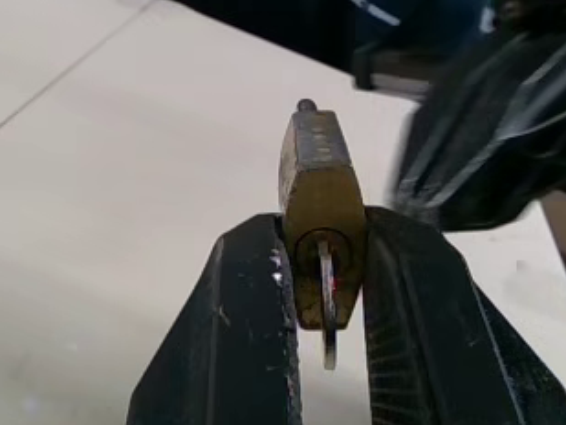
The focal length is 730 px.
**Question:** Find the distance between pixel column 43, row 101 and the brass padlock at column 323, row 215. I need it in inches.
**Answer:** Estimated: 15.1 in.

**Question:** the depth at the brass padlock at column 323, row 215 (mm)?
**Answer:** The brass padlock at column 323, row 215 sits about 95 mm away.

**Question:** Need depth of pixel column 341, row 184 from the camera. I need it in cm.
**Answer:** Looks like 9.5 cm.

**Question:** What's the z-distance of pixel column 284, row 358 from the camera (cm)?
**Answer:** It's 6.7 cm away.

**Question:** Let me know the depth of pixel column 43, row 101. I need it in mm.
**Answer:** About 440 mm.

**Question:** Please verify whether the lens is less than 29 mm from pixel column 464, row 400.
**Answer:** No.

